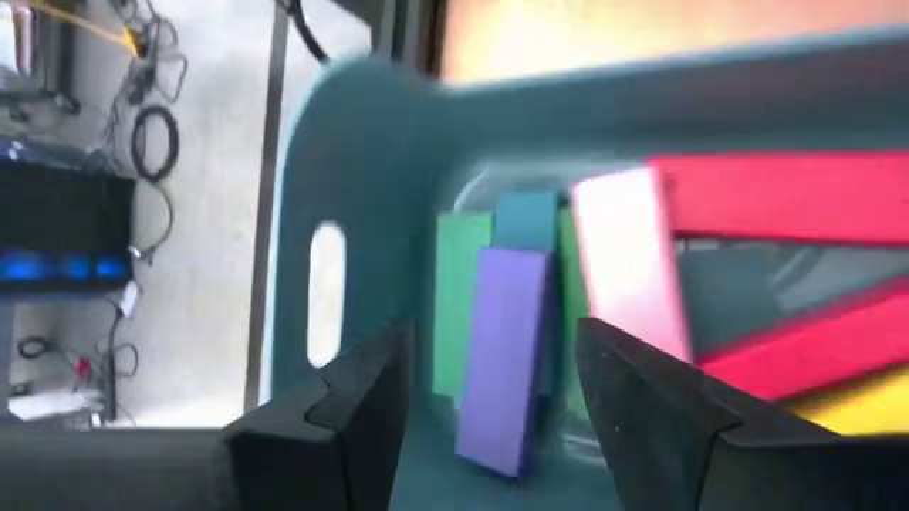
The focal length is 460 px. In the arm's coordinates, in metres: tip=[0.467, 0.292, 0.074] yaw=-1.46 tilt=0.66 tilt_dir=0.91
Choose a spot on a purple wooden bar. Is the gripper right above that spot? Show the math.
Purple wooden bar: at (506, 354)
Spot straight below the gripper: (550, 332)
Offset right in the picture ≈ -0.014 m
Offset up in the picture ≈ -0.008 m
Picture right, in the arm's axes = (cos(yaw), sin(yaw)) = (cos(-1.46), sin(-1.46)) = (0.111, -0.994)
Picture up, in the arm's axes = (-sin(yaw), cos(yaw)) = (0.994, 0.111)
Move = offset right * picture right + offset up * picture up = -0.014 * (0.111, -0.994) + (-0.008) * (0.994, 0.111) = (-0.010, 0.013) m
Goal = tip + move = (0.467, 0.292) + (-0.010, 0.013) = (0.457, 0.305) m
Distance to move = sqrt((-0.010)^2 + 0.013^2) = 0.016 m
Lined up (within 0.02 m)? 0.016 < 0.02, so yes
